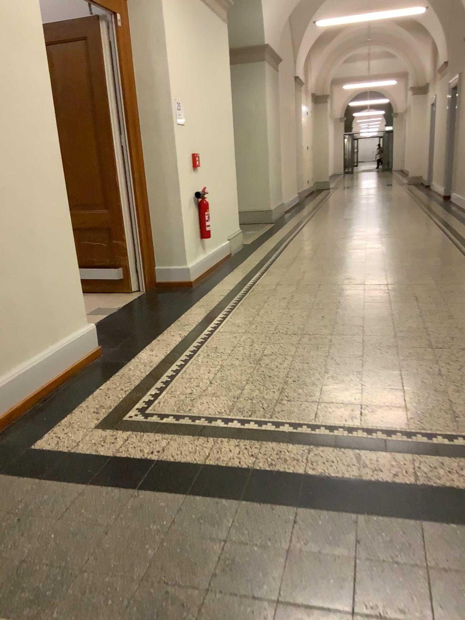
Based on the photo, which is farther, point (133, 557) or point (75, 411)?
point (75, 411)

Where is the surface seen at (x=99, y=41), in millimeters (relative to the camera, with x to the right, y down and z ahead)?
(-1121, -2223, 4355)

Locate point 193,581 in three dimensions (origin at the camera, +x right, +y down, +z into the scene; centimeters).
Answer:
(-11, 80, 147)

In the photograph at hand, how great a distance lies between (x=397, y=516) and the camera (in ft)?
5.55

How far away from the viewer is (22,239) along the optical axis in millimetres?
2643

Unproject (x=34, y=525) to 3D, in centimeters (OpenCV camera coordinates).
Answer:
(-67, 76, 175)

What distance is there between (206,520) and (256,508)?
0.59 ft

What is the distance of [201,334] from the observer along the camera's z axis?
11.9 ft

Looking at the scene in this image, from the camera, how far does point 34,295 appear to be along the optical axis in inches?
108

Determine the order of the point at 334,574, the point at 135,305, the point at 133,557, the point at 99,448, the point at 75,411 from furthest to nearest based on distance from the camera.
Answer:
the point at 135,305
the point at 75,411
the point at 99,448
the point at 133,557
the point at 334,574

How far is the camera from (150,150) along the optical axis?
15.5 ft

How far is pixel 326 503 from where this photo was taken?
1773 millimetres

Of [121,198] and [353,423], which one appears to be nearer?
[353,423]

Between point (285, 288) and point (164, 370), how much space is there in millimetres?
1988

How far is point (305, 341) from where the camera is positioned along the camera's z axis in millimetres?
3354

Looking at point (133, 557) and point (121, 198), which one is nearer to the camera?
point (133, 557)

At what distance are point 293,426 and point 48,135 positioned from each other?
2.02 meters

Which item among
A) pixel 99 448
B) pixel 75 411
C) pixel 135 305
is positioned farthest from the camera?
pixel 135 305

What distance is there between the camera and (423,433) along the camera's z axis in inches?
85.2

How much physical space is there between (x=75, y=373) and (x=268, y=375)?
1.15 metres

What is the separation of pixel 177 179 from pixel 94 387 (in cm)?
257

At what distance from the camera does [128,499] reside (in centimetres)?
186

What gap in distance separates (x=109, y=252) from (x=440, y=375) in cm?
328
